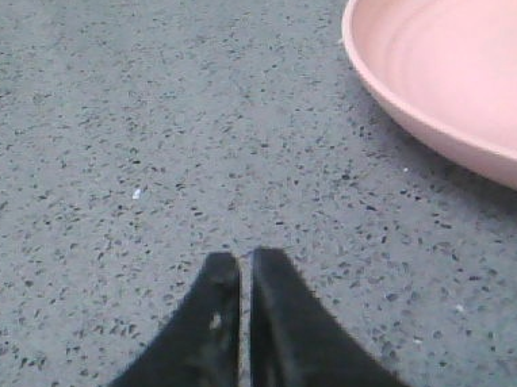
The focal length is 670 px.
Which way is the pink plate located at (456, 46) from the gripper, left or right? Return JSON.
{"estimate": "right"}
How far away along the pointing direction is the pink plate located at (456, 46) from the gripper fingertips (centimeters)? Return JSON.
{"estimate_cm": 16.5}
